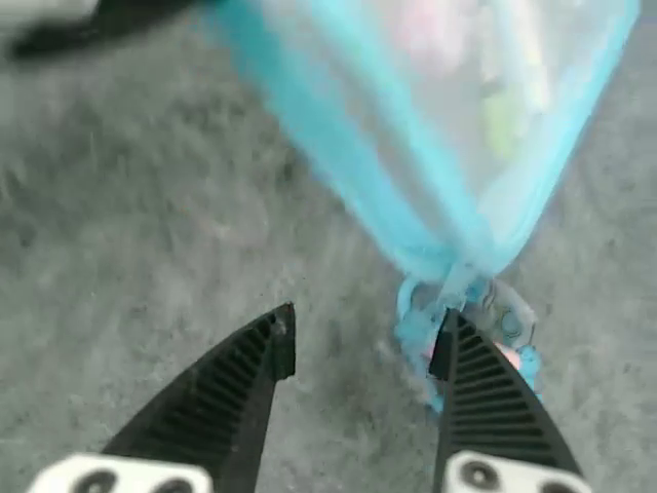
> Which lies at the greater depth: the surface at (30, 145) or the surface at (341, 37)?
the surface at (341, 37)
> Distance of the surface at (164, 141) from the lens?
about 0.173 m
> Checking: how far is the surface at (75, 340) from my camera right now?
about 0.162 m
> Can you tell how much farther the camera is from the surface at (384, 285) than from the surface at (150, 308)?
about 0.026 m
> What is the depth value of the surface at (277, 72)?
about 0.185 m
